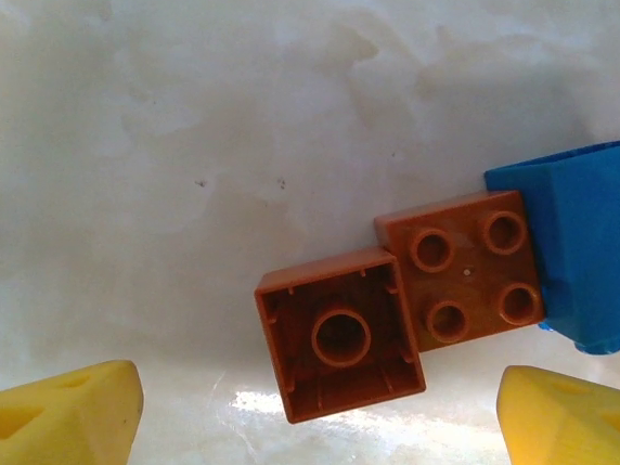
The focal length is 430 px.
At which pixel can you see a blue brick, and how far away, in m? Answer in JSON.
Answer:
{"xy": [605, 248], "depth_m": 0.083}

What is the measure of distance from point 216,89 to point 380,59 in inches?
1.72

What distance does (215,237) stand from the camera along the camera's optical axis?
0.375ft

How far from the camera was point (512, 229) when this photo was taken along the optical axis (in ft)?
0.306

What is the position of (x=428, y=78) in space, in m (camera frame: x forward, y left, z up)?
(0.111, -0.031, 0.040)

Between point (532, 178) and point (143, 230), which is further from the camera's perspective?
point (143, 230)

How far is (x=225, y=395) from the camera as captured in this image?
118 mm

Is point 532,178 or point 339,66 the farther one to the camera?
point 339,66

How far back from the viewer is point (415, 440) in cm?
12.0

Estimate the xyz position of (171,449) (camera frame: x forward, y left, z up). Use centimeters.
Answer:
(11.9, 3.9, -6.1)

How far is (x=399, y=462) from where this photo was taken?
0.394 feet

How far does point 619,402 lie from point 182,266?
10.0 centimetres

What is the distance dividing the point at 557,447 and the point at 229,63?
0.360 feet

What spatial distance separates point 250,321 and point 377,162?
55mm

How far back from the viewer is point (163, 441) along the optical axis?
119 millimetres

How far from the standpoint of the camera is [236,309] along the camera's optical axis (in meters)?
0.116

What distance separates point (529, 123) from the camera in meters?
0.112
